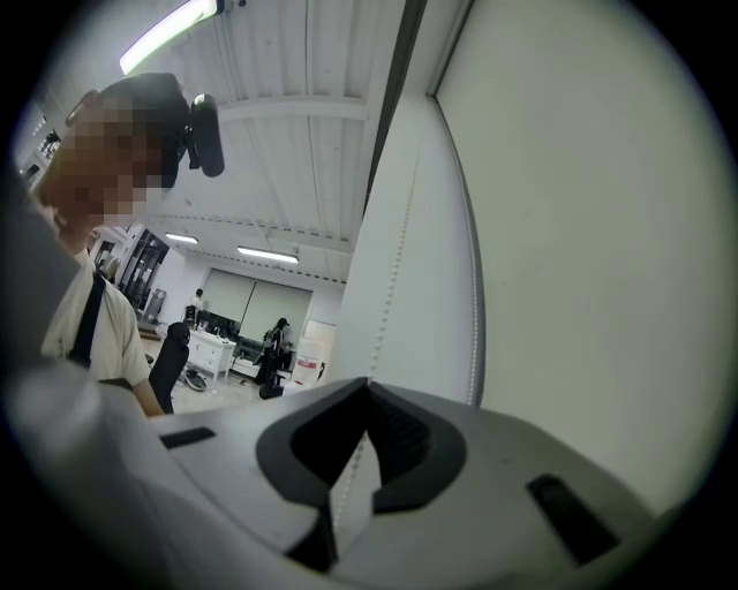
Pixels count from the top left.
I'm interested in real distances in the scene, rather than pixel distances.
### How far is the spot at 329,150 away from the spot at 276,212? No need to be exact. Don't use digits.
One hundred twenty-eight centimetres

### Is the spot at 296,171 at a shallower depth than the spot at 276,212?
Yep

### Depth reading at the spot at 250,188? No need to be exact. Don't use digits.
One hundred sixty-nine centimetres

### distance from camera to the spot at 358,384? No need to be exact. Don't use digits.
Ten centimetres

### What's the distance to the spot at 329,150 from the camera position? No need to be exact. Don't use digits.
One hundred twenty-three centimetres

